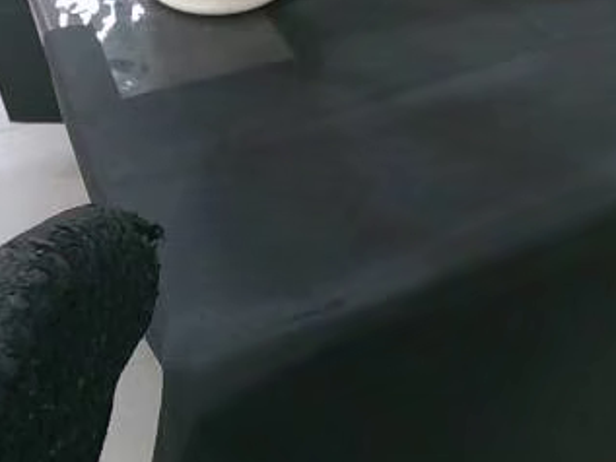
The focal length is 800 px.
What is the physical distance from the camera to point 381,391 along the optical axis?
7.15 inches

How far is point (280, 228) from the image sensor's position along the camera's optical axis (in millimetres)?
182

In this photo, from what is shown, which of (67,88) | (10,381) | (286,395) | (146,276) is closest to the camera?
(10,381)

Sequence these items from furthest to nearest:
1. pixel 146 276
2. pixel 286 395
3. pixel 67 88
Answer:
1. pixel 67 88
2. pixel 286 395
3. pixel 146 276

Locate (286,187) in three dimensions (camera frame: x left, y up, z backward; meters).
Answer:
(0.005, 0.011, -0.191)

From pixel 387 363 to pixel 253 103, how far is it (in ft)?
0.261

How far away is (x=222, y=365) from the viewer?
6.36 inches

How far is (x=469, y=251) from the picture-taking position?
176mm

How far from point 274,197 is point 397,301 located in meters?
0.040

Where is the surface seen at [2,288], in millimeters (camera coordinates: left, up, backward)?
(28, -5, -74)

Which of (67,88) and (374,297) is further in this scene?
(67,88)

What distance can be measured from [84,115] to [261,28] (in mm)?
61

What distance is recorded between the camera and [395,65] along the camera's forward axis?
22.4 centimetres

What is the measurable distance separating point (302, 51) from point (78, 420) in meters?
0.166

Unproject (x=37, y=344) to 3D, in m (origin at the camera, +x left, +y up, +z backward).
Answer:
(0.024, -0.010, -0.071)

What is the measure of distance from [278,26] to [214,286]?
9.9 centimetres

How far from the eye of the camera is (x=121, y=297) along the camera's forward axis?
93mm

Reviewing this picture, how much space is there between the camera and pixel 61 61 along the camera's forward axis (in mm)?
230

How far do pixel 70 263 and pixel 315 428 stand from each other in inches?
4.25

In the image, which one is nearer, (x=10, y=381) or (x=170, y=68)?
(x=10, y=381)

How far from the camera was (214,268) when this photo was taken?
0.575ft

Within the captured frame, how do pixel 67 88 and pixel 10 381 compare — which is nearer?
pixel 10 381

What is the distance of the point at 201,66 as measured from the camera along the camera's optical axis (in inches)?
8.81
